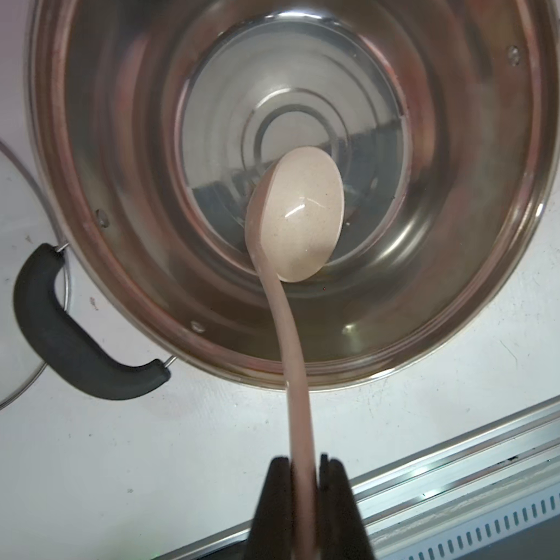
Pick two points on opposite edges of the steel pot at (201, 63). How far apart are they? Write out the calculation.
Actual span ~ 26.4 cm
Edges: (41, 170), (554, 170)
Span in the image = 554 - 41 = 513 px
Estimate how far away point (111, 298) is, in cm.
18.3
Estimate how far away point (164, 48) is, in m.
0.224
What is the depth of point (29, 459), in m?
0.320
